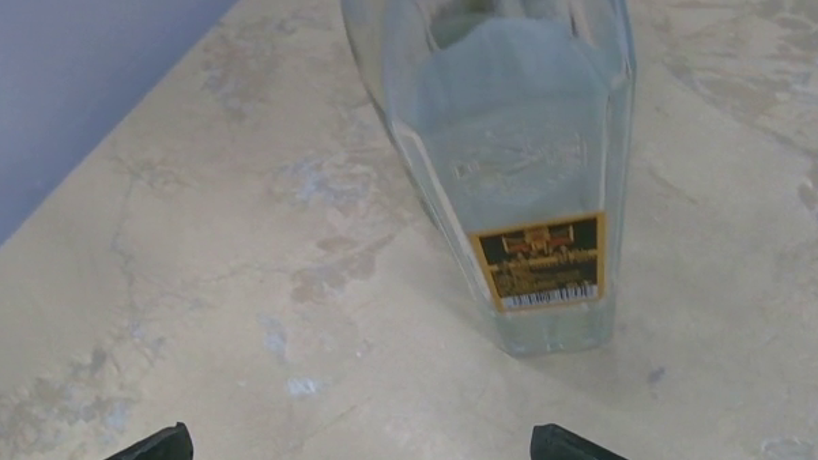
(1) The square bottle at pixel <517, 134>, relative to the gripper: left side or right side?
Solution: It's right for the square bottle at pixel <517, 134>.
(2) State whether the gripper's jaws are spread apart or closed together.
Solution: Spread apart
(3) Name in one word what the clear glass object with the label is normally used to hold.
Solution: Liquid
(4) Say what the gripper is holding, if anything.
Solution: Nothing
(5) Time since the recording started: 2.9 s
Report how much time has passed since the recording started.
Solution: The recording started 2.9 s ago.
